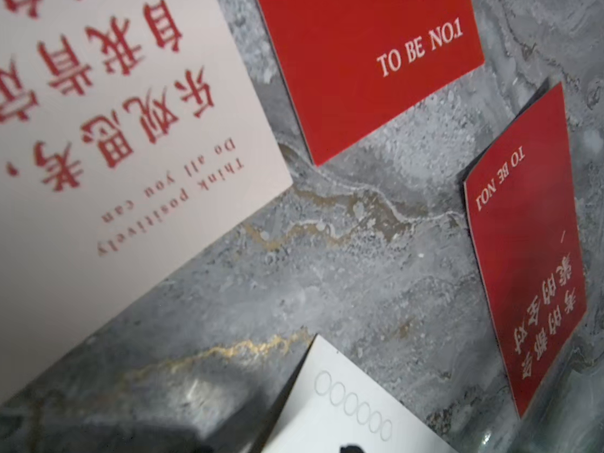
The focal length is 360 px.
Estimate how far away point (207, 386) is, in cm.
9.6
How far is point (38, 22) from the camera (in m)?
0.07
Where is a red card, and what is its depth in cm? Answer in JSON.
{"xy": [519, 197], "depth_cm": 17.7}
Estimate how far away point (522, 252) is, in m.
0.18
